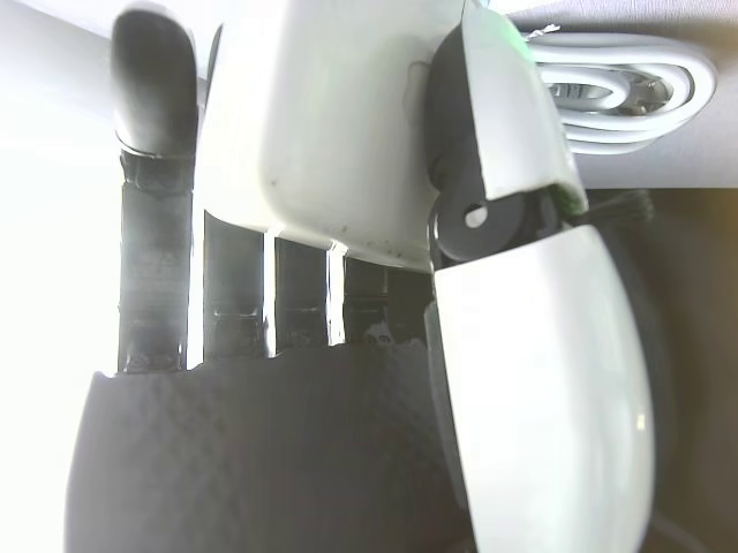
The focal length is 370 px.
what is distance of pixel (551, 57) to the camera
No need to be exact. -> Roughly 16 centimeters.
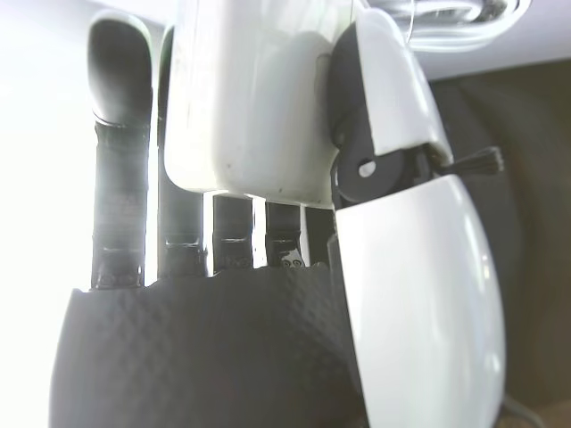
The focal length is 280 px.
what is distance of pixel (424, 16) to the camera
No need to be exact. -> Roughly 24 centimeters.
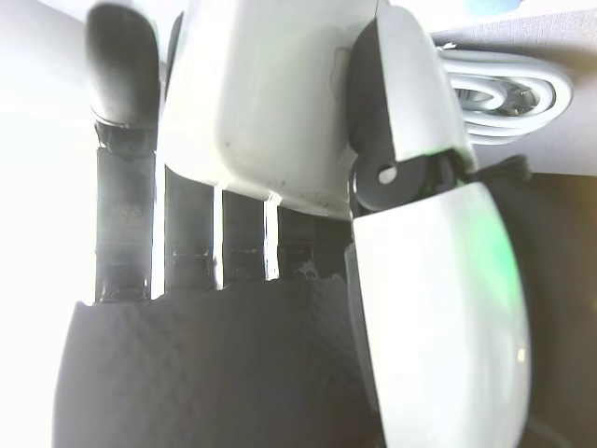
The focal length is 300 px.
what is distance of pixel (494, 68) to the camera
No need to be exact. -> Roughly 17 centimeters.
